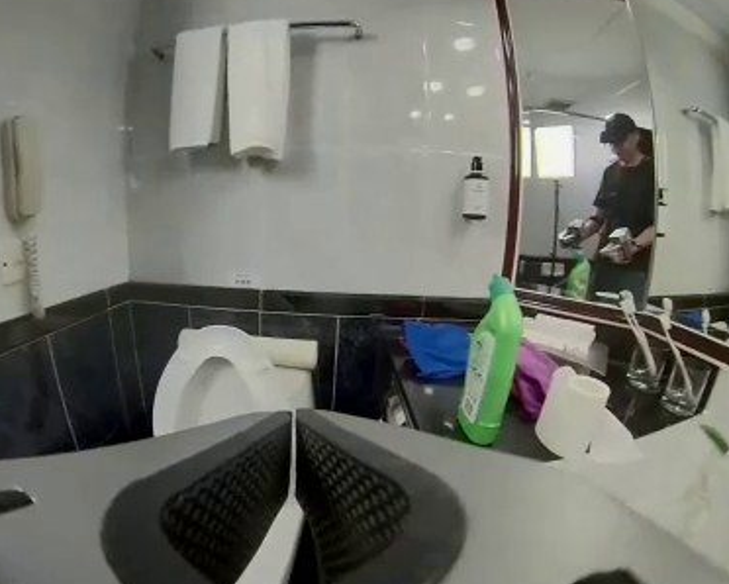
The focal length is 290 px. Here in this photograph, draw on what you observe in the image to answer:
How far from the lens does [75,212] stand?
50.6cm

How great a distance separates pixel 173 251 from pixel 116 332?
323mm

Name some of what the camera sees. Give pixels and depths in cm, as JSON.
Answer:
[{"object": "bottle", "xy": [490, 365], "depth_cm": 39.4}]

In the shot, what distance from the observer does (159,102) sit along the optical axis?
637mm

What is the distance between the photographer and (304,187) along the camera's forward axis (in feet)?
2.457

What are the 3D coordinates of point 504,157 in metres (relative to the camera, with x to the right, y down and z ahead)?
(0.408, -0.362, 0.776)

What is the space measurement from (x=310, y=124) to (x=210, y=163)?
0.306 metres

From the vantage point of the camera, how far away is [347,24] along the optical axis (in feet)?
1.983

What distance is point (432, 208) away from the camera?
2.603 ft

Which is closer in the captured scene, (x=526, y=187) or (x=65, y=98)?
(x=65, y=98)

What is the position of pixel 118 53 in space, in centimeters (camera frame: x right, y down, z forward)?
(-70.3, -71.6, 51.5)

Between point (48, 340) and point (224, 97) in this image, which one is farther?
point (224, 97)

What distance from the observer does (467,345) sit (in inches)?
26.30

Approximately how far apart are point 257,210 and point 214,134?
238mm

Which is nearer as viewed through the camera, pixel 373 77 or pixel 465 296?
pixel 373 77

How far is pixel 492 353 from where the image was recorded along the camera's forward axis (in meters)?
0.391

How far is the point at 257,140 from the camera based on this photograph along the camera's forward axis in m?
0.604

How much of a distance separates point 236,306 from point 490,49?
1072mm
